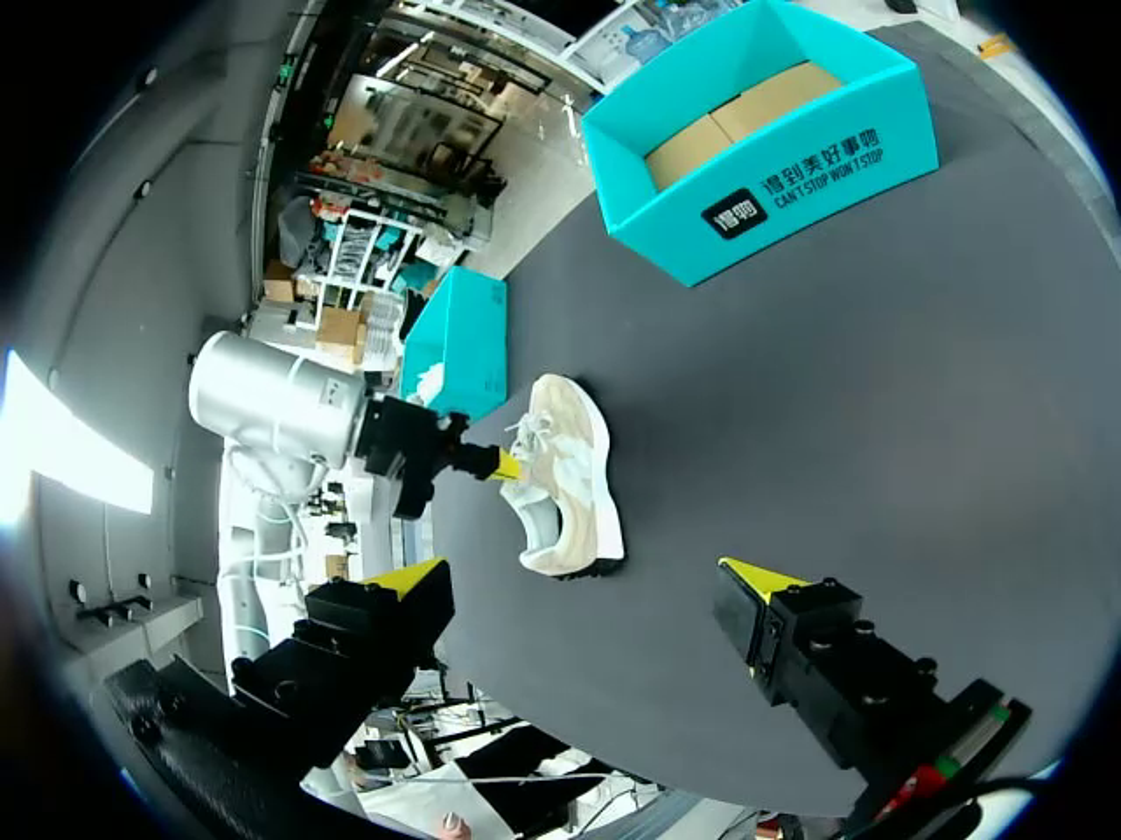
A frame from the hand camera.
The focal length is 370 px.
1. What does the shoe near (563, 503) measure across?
around 129mm
